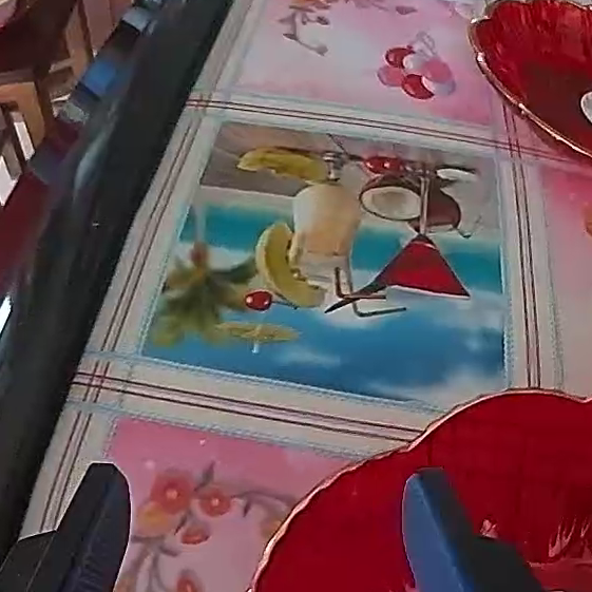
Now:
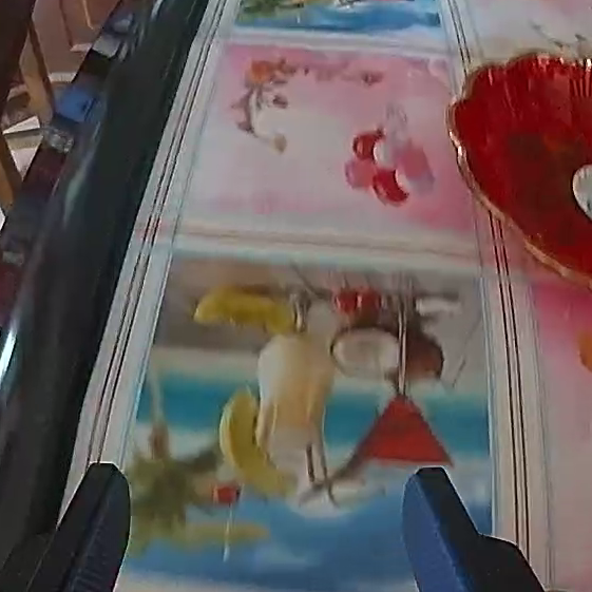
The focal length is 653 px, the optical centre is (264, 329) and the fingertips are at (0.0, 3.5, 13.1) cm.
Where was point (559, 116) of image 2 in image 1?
[570, 47]
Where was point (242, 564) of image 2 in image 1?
[269, 359]
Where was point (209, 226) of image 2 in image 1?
[255, 102]
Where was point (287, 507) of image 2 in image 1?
[315, 314]
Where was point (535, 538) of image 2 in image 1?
[545, 366]
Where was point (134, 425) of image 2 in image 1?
[177, 243]
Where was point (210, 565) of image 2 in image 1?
[239, 359]
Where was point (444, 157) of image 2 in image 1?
[466, 71]
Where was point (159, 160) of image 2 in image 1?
[213, 56]
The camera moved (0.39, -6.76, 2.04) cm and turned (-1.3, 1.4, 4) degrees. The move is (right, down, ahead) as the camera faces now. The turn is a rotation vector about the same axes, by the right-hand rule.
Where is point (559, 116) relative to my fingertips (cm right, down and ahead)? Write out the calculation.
Same point in image 1: (570, 47)
Lens distortion: too large to triangulate
Depth ≈ 29.3 cm
Right of the camera ≈ 14.9 cm
Down from the camera ≈ -10.7 cm
From the fingertips = (right, down, depth) - fingertips = (14.9, -10.7, 29.3) - (0.0, 3.5, 13.1) = (14.9, -14.2, 16.2) cm
Would the fingertips close on that exact spot? no
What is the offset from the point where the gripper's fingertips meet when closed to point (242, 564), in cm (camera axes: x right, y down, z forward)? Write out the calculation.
Same point in image 1: (269, 359)
Lens distortion: small
With the camera's turn undone = (269, 359) rotated by (1.3, -1.4, -4) degrees = (255, 344)
Disparity in y = 344 - 564 = -220 px
Pixels from centre = 344 - 329 = 15 px
Depth = (focal length * move down - pixels from centre * move ahead) / disparity = (653 * (-6.76) - 15 * 2.04) / (-220) = (-4414.28 - 30.6) / (-220) = -4444.88 / (-220) = 20.2 cm
Right of the camera ≈ -0.7 cm
Down from the camera ≈ 7.6 cm
From the fingertips = (right, down, depth) - fingertips = (-0.7, 7.6, 20.2) - (0.0, 3.5, 13.1) = (-0.7, 4.1, 7.1) cm
Would the fingertips close on that exact spot? no
